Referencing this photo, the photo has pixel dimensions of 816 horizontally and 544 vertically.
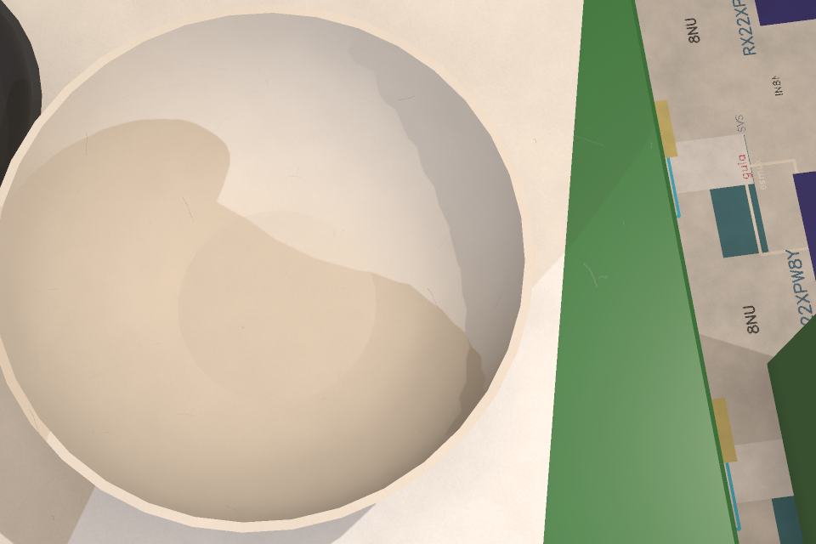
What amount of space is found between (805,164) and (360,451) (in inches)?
40.77

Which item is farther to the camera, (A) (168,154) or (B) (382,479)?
(A) (168,154)

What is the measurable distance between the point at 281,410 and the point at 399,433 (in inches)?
1.85

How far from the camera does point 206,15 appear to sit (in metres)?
0.491

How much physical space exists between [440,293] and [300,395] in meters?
0.060

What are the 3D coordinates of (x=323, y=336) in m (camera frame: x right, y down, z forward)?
(-0.030, 0.022, 0.521)

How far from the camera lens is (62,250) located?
0.502 m

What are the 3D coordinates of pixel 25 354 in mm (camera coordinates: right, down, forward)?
(-122, 26, 473)

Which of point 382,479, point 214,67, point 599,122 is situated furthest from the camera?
point 599,122

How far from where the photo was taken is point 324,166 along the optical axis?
1.745ft

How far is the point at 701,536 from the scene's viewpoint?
0.504m

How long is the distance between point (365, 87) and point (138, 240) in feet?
0.317

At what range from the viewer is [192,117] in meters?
0.520

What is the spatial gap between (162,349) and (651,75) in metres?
1.022

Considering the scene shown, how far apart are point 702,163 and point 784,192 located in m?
0.083

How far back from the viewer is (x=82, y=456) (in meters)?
0.455

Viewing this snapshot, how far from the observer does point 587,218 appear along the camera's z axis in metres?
0.536

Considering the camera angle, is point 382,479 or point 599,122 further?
point 599,122

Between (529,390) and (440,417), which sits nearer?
(440,417)

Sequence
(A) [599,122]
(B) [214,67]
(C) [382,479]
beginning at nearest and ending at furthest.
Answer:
(C) [382,479] < (B) [214,67] < (A) [599,122]

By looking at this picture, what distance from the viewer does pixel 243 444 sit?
50.4 centimetres

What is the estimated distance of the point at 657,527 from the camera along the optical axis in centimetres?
50.5

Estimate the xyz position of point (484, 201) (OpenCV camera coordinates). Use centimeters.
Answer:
(2.6, -2.4, 49.5)
